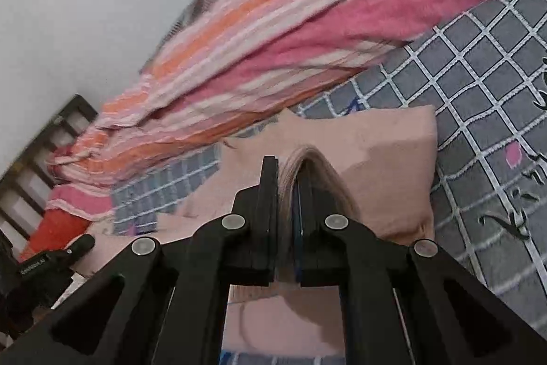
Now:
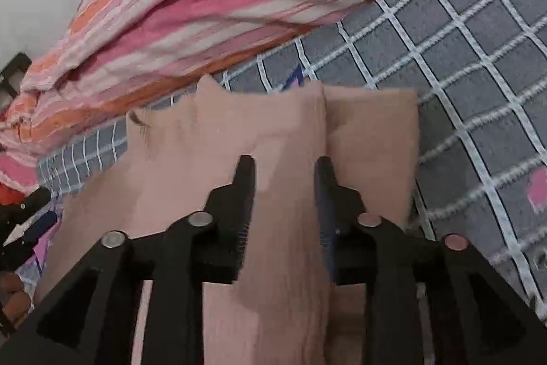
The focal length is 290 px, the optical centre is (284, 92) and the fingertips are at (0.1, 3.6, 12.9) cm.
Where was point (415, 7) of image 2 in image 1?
[430, 49]
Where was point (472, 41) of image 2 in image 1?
[469, 69]
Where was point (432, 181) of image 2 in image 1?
[446, 159]
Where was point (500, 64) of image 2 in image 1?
[487, 81]
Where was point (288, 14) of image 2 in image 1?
[344, 61]
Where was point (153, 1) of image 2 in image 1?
[241, 54]
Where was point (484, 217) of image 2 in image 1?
[478, 173]
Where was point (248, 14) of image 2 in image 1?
[316, 63]
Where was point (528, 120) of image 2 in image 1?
[506, 115]
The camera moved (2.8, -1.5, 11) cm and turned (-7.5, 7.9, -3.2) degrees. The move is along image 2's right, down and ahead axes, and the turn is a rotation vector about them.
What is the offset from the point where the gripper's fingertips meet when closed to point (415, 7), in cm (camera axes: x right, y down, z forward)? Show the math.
Match in image 1: (430, 49)
Lens distortion: too large to triangulate
Depth ≈ 20.1 cm
Right of the camera ≈ 10.1 cm
Down from the camera ≈ -6.5 cm
Offset = (right, down, depth) - fingertips = (10.1, -6.5, 20.1) - (0.1, 3.6, 12.9) = (10.0, -10.1, 7.2) cm
If I closed now, would that point be between the fingertips? no
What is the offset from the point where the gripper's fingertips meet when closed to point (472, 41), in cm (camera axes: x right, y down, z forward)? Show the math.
Match in image 1: (469, 69)
Lens distortion: too large to triangulate
Depth ≈ 17.0 cm
Right of the camera ≈ 13.2 cm
Down from the camera ≈ -3.5 cm
Offset = (right, down, depth) - fingertips = (13.2, -3.5, 17.0) - (0.1, 3.6, 12.9) = (13.1, -7.1, 4.1) cm
If I closed now, would that point be between the fingertips? no
